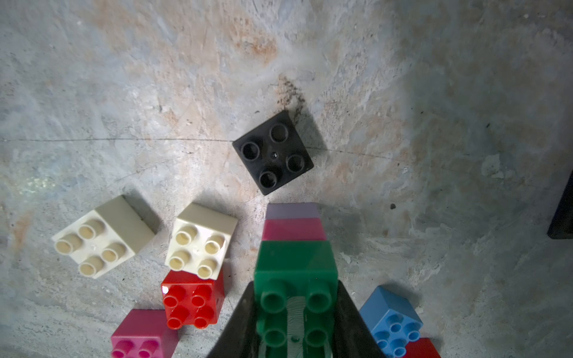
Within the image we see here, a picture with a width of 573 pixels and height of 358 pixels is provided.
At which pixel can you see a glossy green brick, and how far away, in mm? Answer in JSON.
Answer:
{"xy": [295, 263], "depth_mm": 78}

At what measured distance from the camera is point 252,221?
134 mm

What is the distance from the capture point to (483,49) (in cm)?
11.1

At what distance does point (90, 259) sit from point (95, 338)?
93 mm

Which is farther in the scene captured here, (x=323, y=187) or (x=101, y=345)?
(x=101, y=345)

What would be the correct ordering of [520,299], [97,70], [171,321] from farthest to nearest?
[520,299] > [171,321] > [97,70]

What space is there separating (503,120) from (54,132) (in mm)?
261

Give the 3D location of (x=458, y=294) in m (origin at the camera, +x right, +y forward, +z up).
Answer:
(0.137, 0.165, -0.090)

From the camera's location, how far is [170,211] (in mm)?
128

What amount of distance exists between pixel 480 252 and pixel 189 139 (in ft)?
0.72

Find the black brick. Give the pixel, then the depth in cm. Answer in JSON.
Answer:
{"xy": [272, 151], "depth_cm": 10.1}

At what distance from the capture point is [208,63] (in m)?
0.10

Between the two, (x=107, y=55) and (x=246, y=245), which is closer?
(x=107, y=55)

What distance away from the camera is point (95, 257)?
0.371 ft

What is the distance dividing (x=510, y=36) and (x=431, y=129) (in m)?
0.06

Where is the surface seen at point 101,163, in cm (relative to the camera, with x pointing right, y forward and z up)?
(-11.1, 11.7, 0.7)

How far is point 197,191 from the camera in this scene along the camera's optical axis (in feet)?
0.41

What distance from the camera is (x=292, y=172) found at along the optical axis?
0.333 feet

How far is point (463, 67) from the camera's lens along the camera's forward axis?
11.3cm

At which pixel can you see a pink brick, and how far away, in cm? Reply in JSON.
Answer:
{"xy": [294, 230], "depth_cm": 10.1}

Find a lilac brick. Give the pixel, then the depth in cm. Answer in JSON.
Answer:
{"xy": [292, 210], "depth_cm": 12.0}

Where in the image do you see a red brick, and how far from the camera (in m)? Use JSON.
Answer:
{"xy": [192, 303], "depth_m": 0.121}
